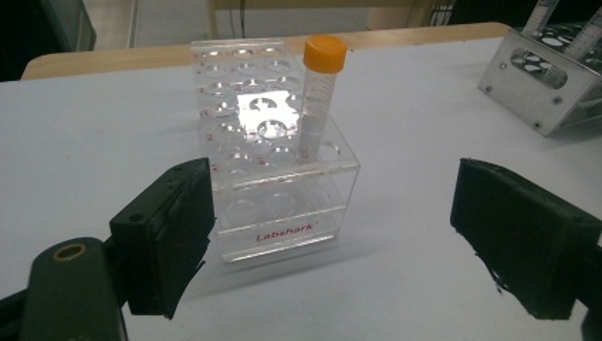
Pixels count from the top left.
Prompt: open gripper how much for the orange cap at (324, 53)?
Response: That'd be about 2.0 cm.

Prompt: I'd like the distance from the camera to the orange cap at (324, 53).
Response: Looks like 14.6 cm.

